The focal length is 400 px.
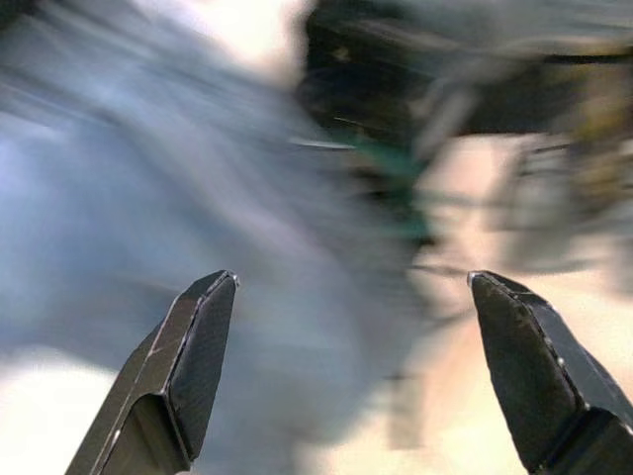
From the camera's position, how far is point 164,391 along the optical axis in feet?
0.225

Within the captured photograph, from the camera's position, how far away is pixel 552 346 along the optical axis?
7.8 cm

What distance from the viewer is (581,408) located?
6.7 centimetres

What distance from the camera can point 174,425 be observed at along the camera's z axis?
7.3 cm

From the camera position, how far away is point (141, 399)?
0.068m
